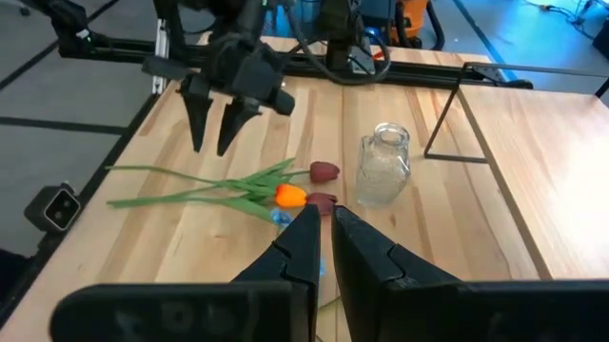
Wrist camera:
In this image, the spot at column 147, row 29 is behind the tulip stems at column 173, row 199 by roughly eighty-four inches.
A string stretched from the spot at column 386, row 112 to the tulip stems at column 173, row 199 would measure seventeen inches.
Measured in 3D, the distance from the spot at column 108, row 161 to the spot at column 410, row 75 is twenty-five inches.
